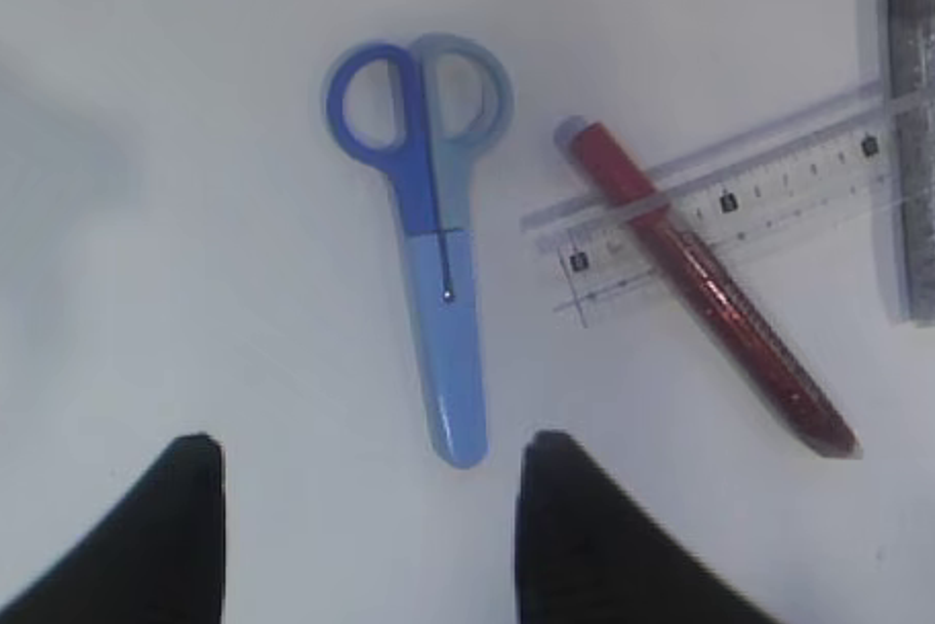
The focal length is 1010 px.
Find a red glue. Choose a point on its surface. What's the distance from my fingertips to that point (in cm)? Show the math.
Where the fingertips would meet: at (374, 503), depth ≈ 12.0 cm
Red glue: at (704, 294), depth ≈ 29.6 cm
Forward = object depth − fingertip depth = 29.6 − 12.0 = 17.6 cm
Right of the fingertips ≈ 10.0 cm
Down from the fingertips ≈ -1.5 cm
Distance = √(forward² + right² + down²) = √(17.6² + 10.0² + (-1.5)²) = 20.3 cm
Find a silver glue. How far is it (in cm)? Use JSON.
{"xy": [923, 118], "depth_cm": 31.3}
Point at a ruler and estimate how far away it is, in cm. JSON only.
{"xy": [786, 189], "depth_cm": 30.2}
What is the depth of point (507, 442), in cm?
29.4
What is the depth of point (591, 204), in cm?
30.1
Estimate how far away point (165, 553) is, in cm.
9.0
